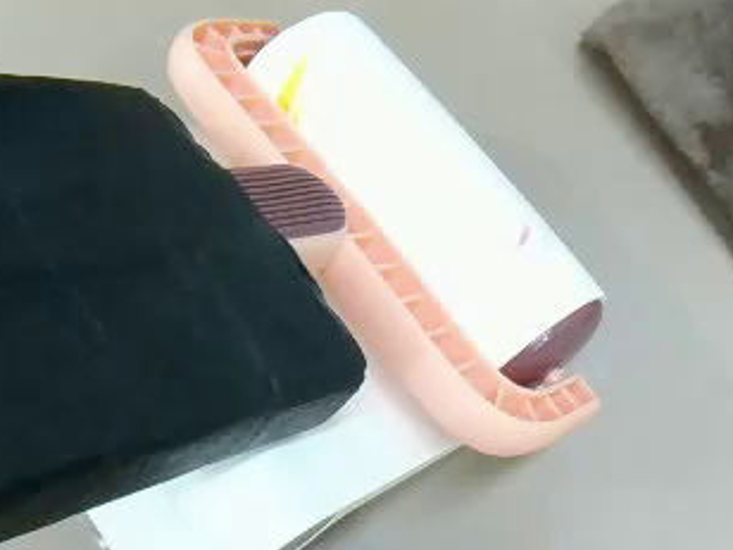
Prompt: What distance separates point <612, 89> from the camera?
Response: 26.7 cm.

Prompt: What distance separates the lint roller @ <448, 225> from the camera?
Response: 19.5 cm.

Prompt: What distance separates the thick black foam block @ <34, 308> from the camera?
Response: 11.4 cm.

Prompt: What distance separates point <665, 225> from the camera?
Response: 25.3 cm.

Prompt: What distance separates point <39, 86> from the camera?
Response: 14.7 cm.

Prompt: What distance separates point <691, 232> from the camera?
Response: 25.1 cm.

